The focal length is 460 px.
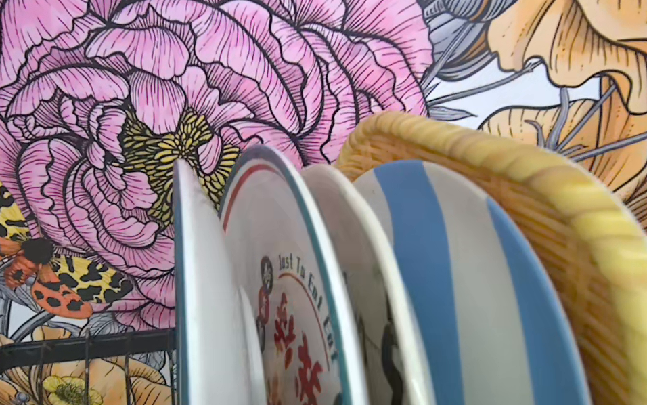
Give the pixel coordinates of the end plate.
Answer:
(208, 384)

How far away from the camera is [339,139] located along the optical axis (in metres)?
0.336

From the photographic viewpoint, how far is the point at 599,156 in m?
0.359

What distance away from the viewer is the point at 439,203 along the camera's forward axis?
6.53 inches

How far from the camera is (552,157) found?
129 millimetres

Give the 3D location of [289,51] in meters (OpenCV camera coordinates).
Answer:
(-0.024, -0.091, 0.305)

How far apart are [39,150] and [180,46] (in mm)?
131

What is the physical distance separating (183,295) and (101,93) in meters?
0.264

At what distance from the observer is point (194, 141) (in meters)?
0.327

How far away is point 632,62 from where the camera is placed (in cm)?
32.9

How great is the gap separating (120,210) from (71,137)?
63mm

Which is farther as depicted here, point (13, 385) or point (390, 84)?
point (13, 385)

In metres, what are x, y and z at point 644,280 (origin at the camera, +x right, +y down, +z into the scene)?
(0.068, 0.016, 0.104)

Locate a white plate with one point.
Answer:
(300, 314)

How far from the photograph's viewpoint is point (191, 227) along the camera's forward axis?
9.6 centimetres

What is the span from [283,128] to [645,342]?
10.25 inches

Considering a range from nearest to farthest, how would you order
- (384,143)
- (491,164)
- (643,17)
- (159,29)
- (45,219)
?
(491,164) < (384,143) < (159,29) < (643,17) < (45,219)

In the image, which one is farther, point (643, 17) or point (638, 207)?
point (638, 207)

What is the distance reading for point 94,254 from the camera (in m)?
0.366
